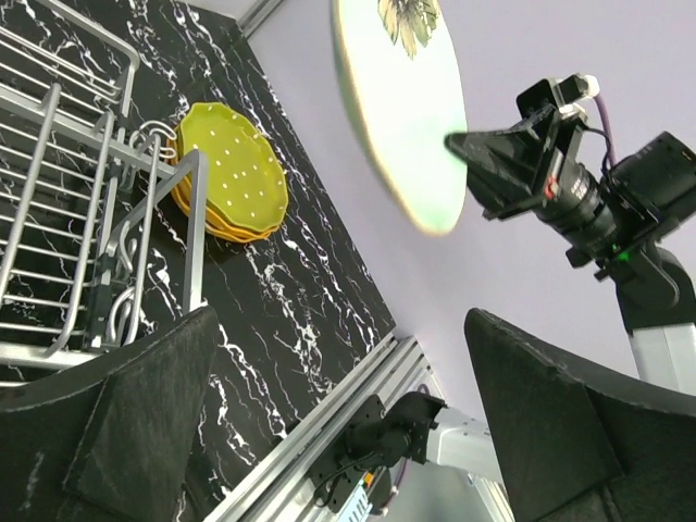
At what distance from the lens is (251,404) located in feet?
1.75

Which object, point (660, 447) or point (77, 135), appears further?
point (77, 135)

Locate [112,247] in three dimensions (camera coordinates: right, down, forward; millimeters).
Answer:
(-214, -16, 380)

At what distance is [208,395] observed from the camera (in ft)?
1.62

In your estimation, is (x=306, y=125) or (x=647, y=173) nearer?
(x=647, y=173)

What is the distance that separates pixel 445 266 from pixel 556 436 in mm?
755

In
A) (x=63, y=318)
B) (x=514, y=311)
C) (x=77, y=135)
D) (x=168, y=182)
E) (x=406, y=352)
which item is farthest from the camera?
(x=406, y=352)

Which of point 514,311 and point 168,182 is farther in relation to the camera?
point 514,311

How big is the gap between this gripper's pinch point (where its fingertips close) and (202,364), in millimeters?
49

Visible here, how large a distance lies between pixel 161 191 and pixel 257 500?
0.38 meters

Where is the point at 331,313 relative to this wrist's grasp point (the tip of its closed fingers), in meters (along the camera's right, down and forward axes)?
(-0.029, 0.063, 0.574)

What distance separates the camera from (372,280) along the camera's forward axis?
0.87 meters

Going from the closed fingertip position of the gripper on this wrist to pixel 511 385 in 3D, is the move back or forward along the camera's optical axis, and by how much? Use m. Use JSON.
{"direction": "back", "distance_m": 0.041}

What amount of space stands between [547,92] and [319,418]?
498 millimetres

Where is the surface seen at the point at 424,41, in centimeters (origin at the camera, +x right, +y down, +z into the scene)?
(5.6, -16.6, 31.4)

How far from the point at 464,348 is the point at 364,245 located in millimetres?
293

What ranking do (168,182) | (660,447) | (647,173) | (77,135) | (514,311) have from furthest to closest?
(514,311) > (647,173) > (168,182) > (77,135) > (660,447)

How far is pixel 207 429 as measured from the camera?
47.7 centimetres

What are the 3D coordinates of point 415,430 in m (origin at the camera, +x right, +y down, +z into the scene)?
(0.084, 0.210, 0.537)

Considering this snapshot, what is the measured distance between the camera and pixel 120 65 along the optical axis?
579 mm

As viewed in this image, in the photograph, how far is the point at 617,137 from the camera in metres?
0.66

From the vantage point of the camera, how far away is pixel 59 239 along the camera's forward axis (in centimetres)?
43.2

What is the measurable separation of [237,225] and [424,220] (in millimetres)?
359

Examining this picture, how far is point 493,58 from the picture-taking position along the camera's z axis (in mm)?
699

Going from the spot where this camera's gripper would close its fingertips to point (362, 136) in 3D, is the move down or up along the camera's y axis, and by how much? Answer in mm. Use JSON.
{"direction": "up", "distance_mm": 82}

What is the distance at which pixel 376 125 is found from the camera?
204 mm

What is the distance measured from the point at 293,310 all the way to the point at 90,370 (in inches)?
22.50
